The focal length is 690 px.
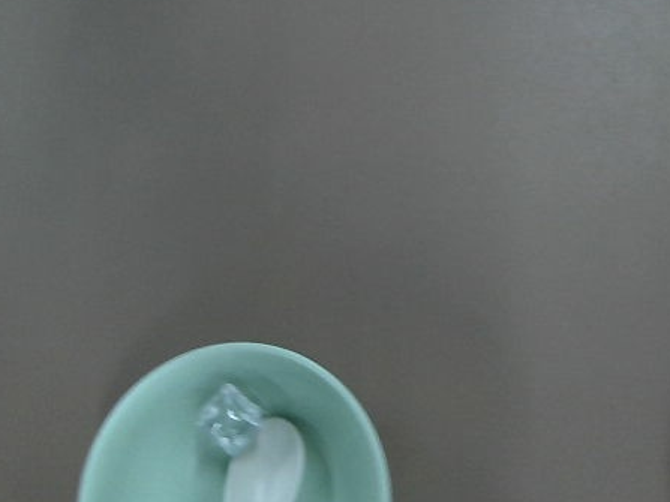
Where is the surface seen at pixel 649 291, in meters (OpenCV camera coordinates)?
(0.155, 0.020, 0.334)

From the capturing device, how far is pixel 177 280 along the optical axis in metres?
0.378

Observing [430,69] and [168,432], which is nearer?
[168,432]

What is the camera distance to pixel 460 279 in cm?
35.2

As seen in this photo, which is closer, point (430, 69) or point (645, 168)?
point (645, 168)

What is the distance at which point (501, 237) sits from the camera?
0.353 meters

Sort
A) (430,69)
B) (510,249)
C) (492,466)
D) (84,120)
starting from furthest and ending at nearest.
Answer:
(84,120) > (430,69) > (510,249) > (492,466)

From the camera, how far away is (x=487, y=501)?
0.326 metres

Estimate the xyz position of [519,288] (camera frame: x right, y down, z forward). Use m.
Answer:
(0.093, 0.019, 0.346)

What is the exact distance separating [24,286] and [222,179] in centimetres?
12.5

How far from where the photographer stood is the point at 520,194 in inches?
14.03

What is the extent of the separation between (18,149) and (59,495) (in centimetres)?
19.7

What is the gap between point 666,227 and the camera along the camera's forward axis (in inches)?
13.38

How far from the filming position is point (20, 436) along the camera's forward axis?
0.373m

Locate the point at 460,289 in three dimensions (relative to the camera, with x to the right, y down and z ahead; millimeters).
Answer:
(64, 20, 350)

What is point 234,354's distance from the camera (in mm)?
309

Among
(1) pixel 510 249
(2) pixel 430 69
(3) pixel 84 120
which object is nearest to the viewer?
(1) pixel 510 249

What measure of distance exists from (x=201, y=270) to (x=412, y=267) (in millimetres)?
114

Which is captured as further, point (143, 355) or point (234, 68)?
point (234, 68)

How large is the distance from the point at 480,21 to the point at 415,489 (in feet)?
0.824

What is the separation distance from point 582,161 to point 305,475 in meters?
0.211

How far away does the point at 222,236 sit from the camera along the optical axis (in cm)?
37.9

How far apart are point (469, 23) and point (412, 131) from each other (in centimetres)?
7.1
